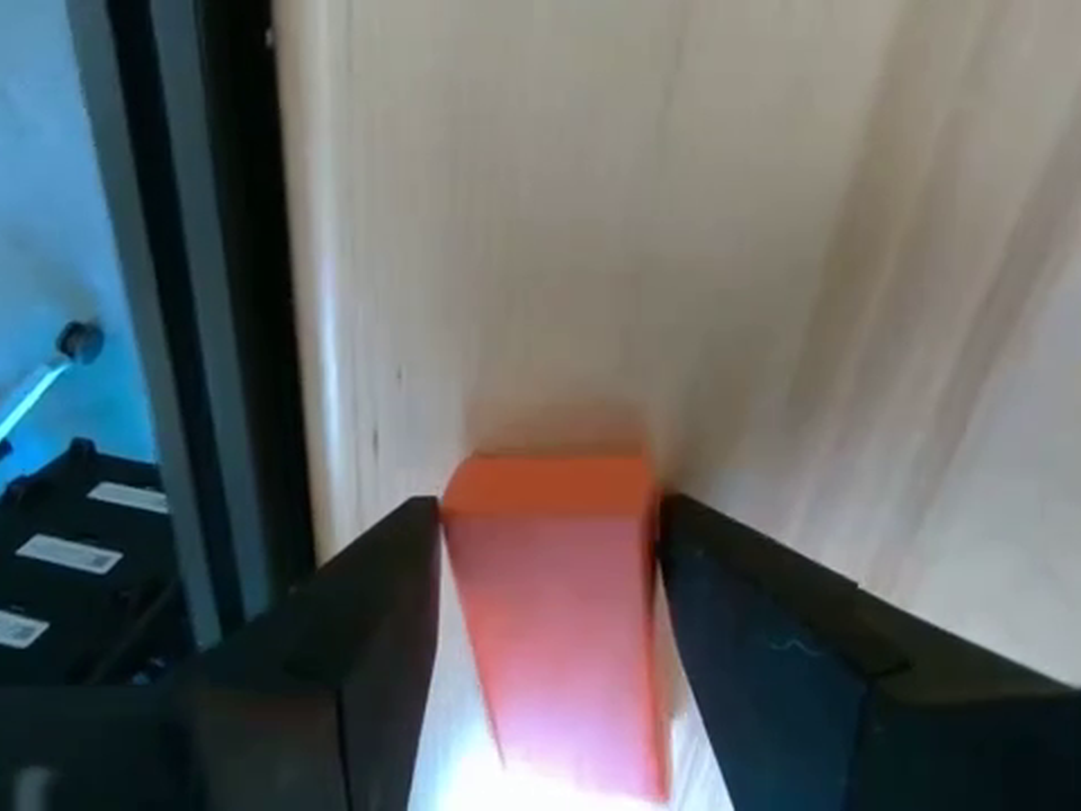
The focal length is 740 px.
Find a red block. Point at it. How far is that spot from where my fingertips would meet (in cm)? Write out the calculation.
Where the fingertips would meet: at (565, 531), depth ≈ 10.9 cm
Red block: at (546, 591), depth ≈ 10.7 cm
Ahead = object depth - fingertip depth = 10.7 - 10.9 = -0.2 cm
Right of the fingertips ≈ -0.3 cm
Down from the fingertips ≈ 0.8 cm
Straight-line distance = √(ahead² + right² + down²) = √((-0.2)² + (-0.3)² + 0.8²) = 0.9 cm
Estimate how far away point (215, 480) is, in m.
0.135
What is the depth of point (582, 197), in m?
0.091
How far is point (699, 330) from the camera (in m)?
0.095
